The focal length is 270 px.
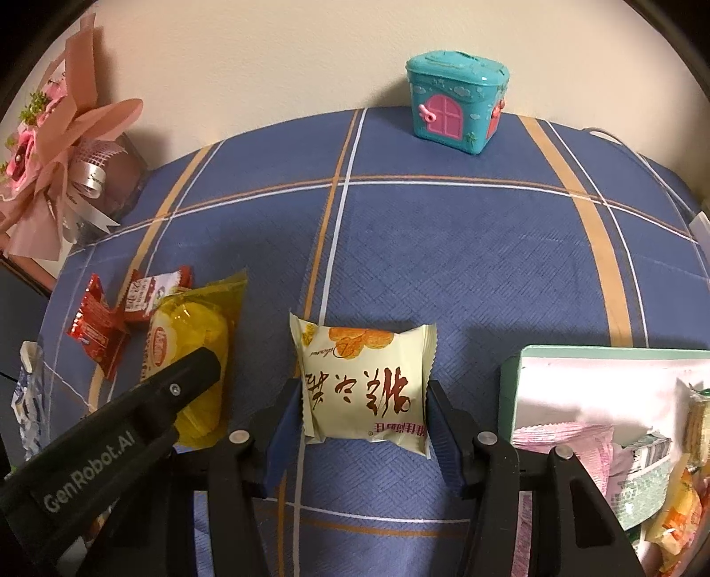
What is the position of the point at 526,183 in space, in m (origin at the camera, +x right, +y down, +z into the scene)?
(0.142, -0.108, 0.181)

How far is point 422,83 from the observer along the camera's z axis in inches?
6.45

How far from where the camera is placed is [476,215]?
0.568 feet

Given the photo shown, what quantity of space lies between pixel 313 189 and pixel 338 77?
17.6 cm

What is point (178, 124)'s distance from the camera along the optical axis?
0.268m

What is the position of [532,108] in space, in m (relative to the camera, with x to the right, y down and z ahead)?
(0.221, -0.259, 0.221)

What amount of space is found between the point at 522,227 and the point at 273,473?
0.203 metres

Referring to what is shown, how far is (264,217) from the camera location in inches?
8.09

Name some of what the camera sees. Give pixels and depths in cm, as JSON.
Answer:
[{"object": "green snack box", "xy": [510, 382], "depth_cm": 10.9}, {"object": "cream pastry packet", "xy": [364, 377], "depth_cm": 11.5}]

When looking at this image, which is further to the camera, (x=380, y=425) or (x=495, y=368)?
(x=495, y=368)

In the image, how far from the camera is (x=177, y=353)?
0.115 m

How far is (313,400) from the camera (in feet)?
0.380

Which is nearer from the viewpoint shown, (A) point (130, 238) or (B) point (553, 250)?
(B) point (553, 250)

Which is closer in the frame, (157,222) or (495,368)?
(495,368)

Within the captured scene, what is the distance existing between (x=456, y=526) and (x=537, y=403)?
0.259ft

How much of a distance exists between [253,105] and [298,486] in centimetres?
40.5

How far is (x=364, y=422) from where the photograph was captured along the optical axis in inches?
4.38

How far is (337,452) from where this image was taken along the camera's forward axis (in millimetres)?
130
